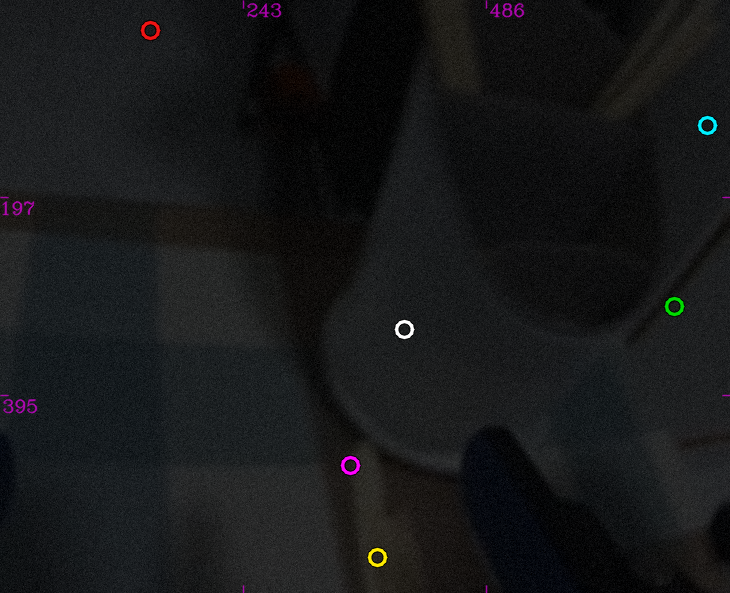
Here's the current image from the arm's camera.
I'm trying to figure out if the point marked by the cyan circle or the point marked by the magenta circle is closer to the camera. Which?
point marked by the magenta circle
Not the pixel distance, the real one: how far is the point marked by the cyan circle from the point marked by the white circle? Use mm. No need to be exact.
339
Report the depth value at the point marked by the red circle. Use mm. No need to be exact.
1328
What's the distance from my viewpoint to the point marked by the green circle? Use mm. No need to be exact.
508
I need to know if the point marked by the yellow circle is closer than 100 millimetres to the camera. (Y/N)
N
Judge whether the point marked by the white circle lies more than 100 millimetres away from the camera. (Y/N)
Y
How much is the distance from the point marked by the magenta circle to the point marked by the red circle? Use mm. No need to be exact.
1338
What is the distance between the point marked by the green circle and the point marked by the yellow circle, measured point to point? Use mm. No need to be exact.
380
